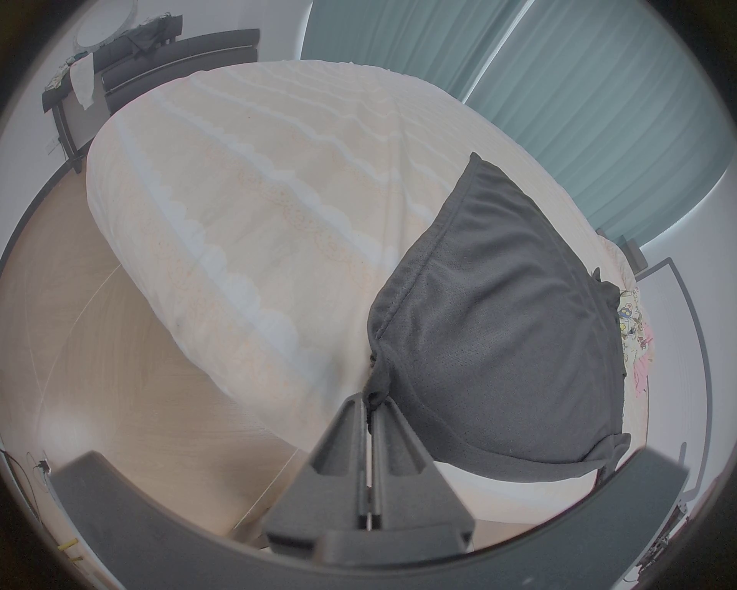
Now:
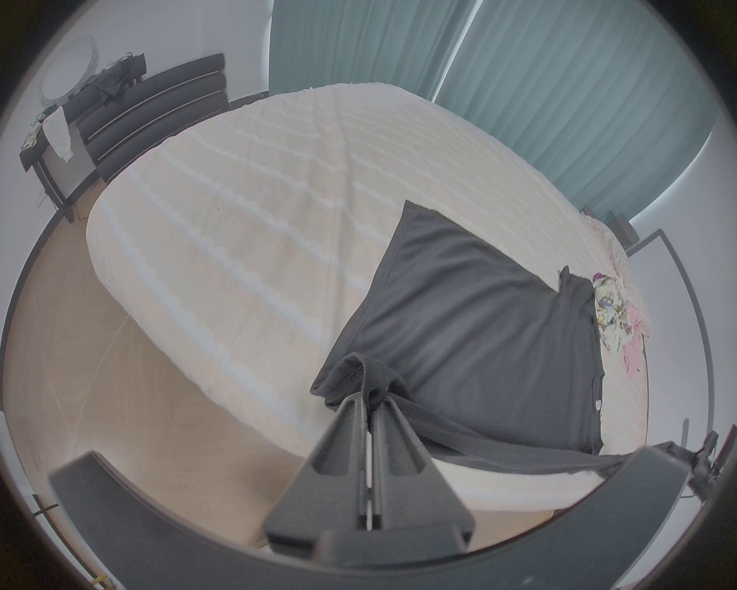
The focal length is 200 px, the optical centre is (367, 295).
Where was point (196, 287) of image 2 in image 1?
[202, 177]
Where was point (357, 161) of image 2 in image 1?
[405, 118]
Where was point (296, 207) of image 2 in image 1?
[344, 130]
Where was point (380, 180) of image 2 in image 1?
[430, 137]
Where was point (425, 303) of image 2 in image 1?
[495, 253]
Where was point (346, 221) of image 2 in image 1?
[403, 153]
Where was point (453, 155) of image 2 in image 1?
[490, 144]
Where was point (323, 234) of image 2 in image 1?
[377, 158]
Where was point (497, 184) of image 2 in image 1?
[530, 180]
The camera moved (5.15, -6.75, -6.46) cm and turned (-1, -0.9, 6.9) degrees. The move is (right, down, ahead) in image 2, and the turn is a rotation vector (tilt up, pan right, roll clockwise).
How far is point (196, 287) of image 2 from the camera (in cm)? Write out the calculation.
Same point in image 1: (202, 177)
Lens distortion: too large to triangulate
Depth by eye ≈ 17.6 cm
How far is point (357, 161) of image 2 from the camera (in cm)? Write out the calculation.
Same point in image 1: (405, 118)
Lens distortion: too large to triangulate
Depth by eye ≈ 33.1 cm
